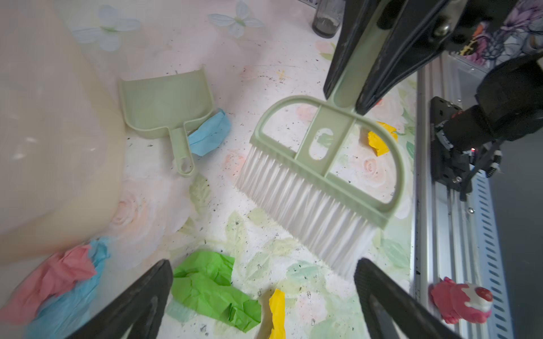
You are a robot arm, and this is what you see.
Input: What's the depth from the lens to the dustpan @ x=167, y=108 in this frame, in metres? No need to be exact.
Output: 0.30
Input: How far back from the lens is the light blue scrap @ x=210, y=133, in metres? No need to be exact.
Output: 0.28
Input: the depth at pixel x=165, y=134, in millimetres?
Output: 272
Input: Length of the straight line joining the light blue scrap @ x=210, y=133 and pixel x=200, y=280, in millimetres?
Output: 174
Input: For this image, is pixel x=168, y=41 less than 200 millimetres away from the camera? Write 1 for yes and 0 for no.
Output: 0
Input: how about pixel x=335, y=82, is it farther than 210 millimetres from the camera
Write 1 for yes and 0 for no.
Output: 0
